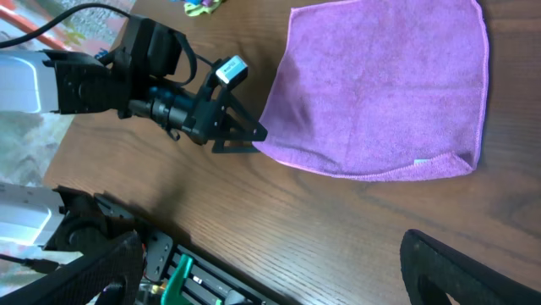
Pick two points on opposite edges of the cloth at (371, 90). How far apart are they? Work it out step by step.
True span ≈ 29.1 cm
Edge pixels: (271, 90), (487, 90)
Span in the image = 487 − 271 = 216 px
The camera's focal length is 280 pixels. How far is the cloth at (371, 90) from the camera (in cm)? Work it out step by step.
Distance from the camera = focal length × true span ÷ span in the image = 280 × 29.1 ÷ 216 = 37.7 cm
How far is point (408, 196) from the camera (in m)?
0.312
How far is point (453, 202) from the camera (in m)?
0.289
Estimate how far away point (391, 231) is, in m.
0.309
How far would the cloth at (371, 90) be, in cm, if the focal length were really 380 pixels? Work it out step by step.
Distance from the camera = focal length × true span ÷ span in the image = 380 × 29.1 ÷ 216 = 51.2 cm
